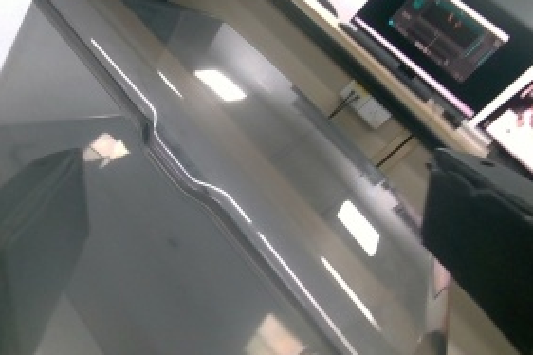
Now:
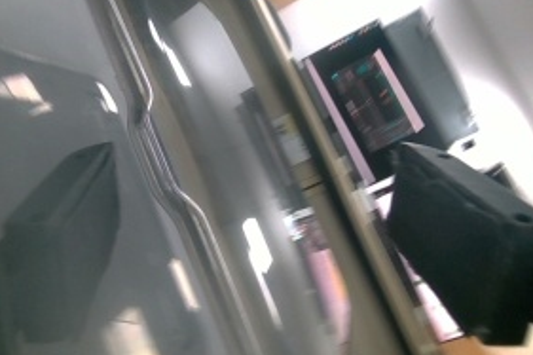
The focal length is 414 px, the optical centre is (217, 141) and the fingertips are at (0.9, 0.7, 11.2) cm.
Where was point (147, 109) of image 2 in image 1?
[153, 125]
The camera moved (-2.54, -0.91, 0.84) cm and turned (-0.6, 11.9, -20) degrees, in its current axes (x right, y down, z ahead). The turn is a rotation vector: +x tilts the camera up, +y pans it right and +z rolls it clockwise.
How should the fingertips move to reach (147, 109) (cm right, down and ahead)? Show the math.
Same point in image 1: (153, 125)
Lens distortion: small
Without the rotation = (153, 125) rotated by (0.6, -11.9, 20) degrees = (73, 82)
Disparity in x = 73 - 147 = -74 px
Pixels from centre = 73 - 217 = -144 px
Depth = (focal length · move right - pixels from centre · move ahead) / disparity = (414 · (-2.54) - (-144) · 0.84) / (-74) = (-1051.56 - (-120.96)) / (-74) = -930.6 / (-74) = 12.6 cm
Right of the camera = (x - centre x) · depth / focal length = (147 - 217) · 12.6 / 414 = -2.1 cm
Down from the camera = (y - centre y) · depth / focal length = (109 - 141) · 12.6 / 414 = -1.0 cm
From the fingertips = (right, down, depth) - fingertips = (-2.1, -1.0, 12.6) - (0.9, 0.7, 11.2) = (-3.0, -1.7, 1.4) cm
Between the fingers? no
